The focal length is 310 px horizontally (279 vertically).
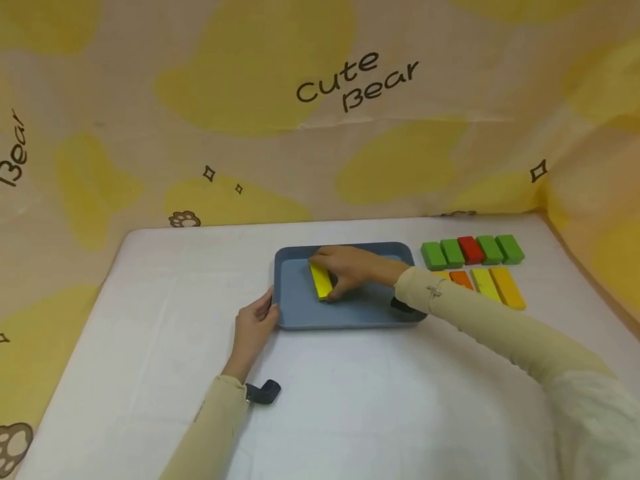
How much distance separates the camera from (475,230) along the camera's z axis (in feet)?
2.26

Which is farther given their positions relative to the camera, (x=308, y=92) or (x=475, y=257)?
(x=475, y=257)

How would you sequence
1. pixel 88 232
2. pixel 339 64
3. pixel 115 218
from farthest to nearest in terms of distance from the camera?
pixel 115 218, pixel 88 232, pixel 339 64

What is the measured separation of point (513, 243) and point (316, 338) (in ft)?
1.46

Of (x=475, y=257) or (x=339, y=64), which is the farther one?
(x=475, y=257)

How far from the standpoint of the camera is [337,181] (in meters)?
0.64

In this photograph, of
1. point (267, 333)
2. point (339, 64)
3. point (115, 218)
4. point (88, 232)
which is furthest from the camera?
point (115, 218)

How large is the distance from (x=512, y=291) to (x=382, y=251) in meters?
0.24

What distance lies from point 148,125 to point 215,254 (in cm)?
31.9

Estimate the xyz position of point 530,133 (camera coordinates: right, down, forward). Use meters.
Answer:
(0.350, -0.198, 0.560)

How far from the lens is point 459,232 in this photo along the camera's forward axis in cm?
68.8

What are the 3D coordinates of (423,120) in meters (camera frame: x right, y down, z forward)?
(0.170, -0.220, 0.540)

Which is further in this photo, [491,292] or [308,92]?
[491,292]

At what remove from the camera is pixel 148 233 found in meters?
0.73

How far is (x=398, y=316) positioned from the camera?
60.1cm

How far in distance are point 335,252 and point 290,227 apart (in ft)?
0.67

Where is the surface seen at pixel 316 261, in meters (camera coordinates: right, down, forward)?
(-0.007, 0.045, 0.590)

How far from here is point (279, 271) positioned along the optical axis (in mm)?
641

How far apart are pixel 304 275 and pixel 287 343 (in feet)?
0.49

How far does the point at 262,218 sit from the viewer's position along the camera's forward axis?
73.9cm

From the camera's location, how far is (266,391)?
0.49m

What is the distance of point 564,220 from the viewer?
653mm

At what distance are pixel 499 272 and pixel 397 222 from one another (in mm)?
224
